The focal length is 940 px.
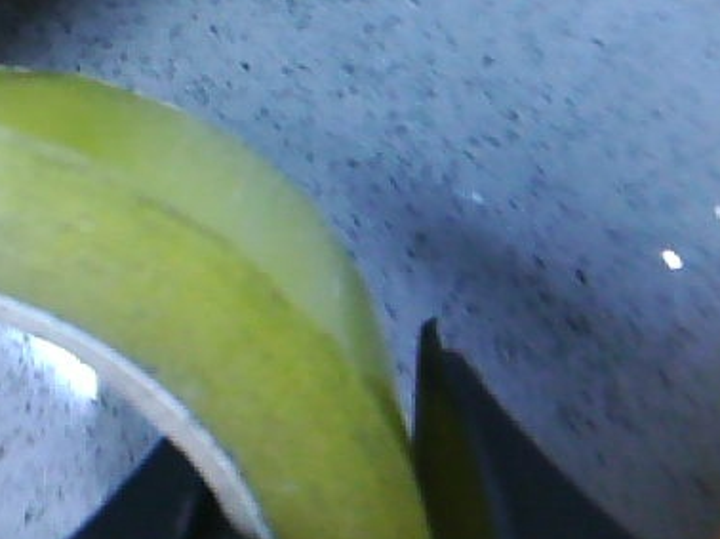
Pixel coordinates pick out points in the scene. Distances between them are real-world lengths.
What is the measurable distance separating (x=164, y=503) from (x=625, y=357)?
0.593ft

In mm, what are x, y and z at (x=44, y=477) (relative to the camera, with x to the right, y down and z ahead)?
(-81, 53, 246)

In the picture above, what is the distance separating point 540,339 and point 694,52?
0.088m

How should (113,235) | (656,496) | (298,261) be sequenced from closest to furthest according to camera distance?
(113,235)
(298,261)
(656,496)

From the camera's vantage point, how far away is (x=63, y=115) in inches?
3.33

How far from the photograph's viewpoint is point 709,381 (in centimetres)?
24.2

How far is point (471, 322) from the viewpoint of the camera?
246 millimetres

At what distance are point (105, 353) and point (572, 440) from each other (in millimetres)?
185

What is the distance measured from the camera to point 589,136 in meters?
0.250

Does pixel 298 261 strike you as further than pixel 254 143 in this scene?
No

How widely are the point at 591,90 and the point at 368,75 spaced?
60 millimetres

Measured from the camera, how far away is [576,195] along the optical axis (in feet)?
0.816

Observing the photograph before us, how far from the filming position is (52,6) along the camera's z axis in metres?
0.253

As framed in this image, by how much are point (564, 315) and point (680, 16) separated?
8.7cm

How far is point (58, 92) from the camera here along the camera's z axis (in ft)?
0.310

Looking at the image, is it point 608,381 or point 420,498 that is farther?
point 608,381

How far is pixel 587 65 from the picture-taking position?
0.825 feet

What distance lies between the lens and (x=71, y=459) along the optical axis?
0.246 meters

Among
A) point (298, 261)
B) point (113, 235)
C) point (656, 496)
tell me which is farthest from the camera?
point (656, 496)

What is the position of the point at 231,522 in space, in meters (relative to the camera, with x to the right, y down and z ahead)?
(-0.012, 0.023, 0.087)

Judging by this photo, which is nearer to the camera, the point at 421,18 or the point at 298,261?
the point at 298,261

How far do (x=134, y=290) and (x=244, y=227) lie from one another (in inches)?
0.64

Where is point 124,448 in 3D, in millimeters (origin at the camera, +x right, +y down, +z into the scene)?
(-61, 46, 246)
